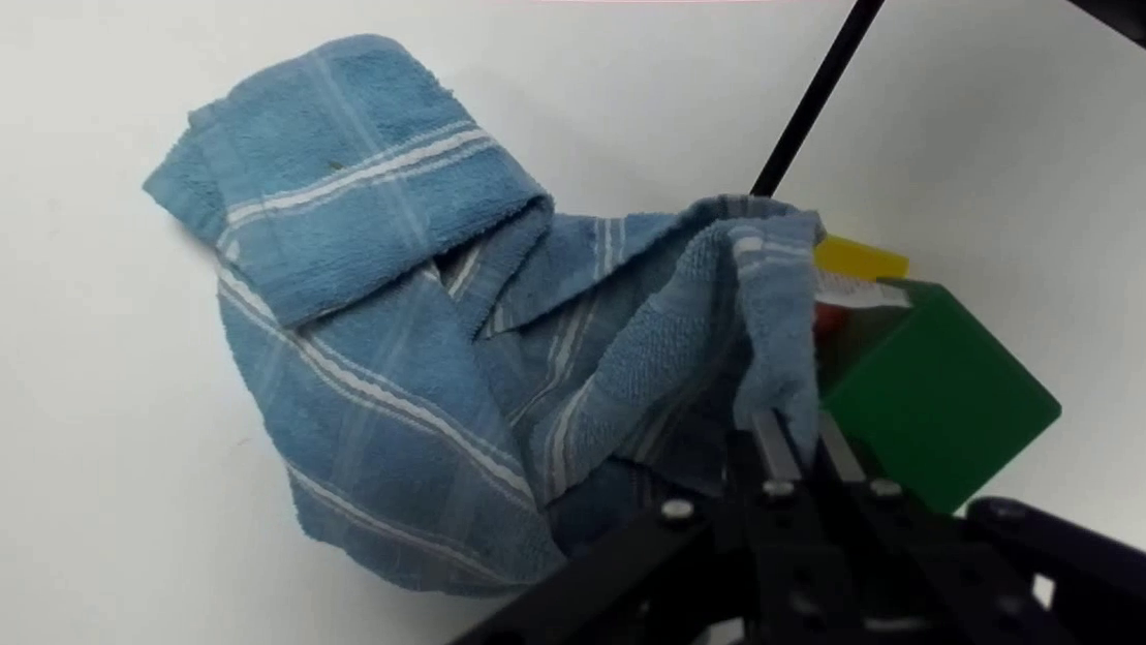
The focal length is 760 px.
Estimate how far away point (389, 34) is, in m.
0.33
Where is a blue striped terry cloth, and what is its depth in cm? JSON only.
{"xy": [507, 358], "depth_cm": 31.6}
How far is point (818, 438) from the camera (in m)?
0.15
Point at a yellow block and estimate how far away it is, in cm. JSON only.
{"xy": [852, 256], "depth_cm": 31.6}
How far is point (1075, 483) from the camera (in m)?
0.36
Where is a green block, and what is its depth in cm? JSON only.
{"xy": [930, 394], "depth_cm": 20.8}
